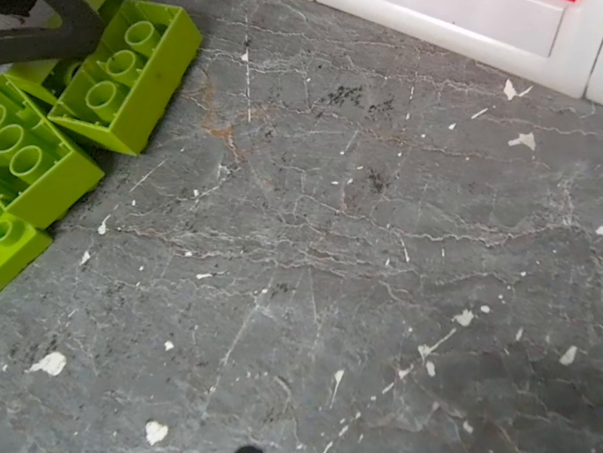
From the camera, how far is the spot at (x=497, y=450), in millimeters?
approximately 159 millimeters

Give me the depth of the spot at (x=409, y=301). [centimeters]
approximately 18.5 centimeters

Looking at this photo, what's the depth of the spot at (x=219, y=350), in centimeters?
approximately 20.3 centimeters

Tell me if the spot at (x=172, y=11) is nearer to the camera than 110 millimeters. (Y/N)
N

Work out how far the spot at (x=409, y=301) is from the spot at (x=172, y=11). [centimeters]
approximately 16.3 centimeters

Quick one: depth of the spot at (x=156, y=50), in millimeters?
approximately 239 millimeters

